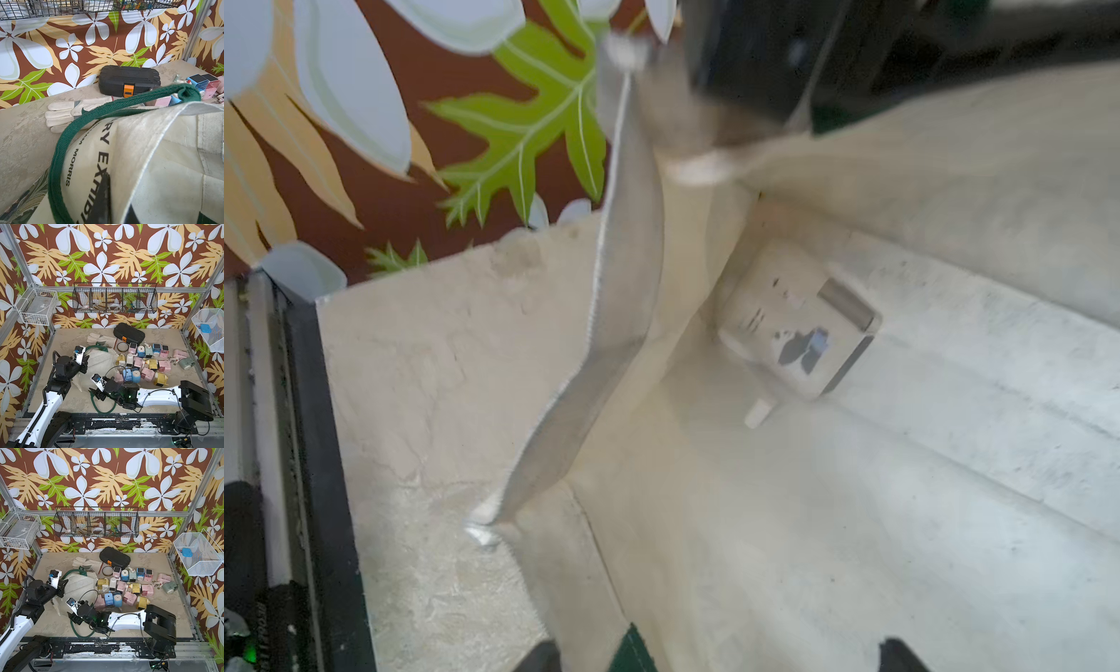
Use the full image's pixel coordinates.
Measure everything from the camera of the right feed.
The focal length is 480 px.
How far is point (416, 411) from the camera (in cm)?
31.2
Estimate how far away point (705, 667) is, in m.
0.202
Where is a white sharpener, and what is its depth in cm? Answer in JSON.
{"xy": [796, 325], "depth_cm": 27.9}
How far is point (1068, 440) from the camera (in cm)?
27.6
